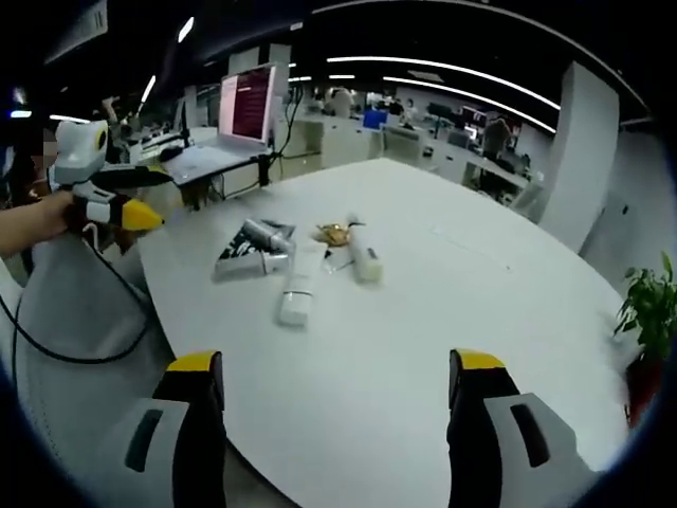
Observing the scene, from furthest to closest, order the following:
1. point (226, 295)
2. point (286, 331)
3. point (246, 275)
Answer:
point (246, 275)
point (226, 295)
point (286, 331)

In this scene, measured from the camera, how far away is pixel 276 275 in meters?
0.37

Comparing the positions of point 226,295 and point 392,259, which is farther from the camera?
point 392,259

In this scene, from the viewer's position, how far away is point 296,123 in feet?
10.81

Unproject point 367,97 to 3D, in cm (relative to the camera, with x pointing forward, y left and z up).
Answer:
(469.3, -85.3, 405.0)

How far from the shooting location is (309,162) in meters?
3.46

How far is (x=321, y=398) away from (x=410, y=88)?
6624 millimetres

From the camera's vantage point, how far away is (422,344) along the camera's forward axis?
279 millimetres

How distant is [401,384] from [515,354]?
0.22 m

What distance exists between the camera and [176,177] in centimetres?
40.0

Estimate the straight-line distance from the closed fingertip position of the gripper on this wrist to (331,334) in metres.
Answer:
0.17

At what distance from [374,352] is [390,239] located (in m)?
0.28

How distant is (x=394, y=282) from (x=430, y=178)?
2.569 ft

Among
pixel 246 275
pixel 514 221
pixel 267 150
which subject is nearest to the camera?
pixel 246 275

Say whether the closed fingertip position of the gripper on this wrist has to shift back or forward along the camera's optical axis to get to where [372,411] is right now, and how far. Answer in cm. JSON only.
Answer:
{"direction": "forward", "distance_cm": 7.8}

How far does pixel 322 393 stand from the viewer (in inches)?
8.67

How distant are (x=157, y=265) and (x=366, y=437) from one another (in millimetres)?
461

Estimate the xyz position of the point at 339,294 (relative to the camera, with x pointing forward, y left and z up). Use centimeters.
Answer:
(34.6, -0.7, -6.1)

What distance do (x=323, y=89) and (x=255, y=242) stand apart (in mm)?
5747

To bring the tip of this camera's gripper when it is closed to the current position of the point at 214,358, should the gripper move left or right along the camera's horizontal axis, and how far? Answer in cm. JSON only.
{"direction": "left", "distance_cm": 7.0}

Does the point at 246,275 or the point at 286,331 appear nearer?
the point at 286,331

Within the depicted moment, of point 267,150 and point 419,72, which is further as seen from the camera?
point 419,72

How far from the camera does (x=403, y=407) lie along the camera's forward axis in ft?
0.68

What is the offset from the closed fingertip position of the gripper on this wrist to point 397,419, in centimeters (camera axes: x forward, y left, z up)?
(6.8, -6.0, -13.0)

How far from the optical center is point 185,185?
15.33 inches

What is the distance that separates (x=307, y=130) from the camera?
3468 mm

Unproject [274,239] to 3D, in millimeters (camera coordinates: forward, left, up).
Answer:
(399, 109, 28)
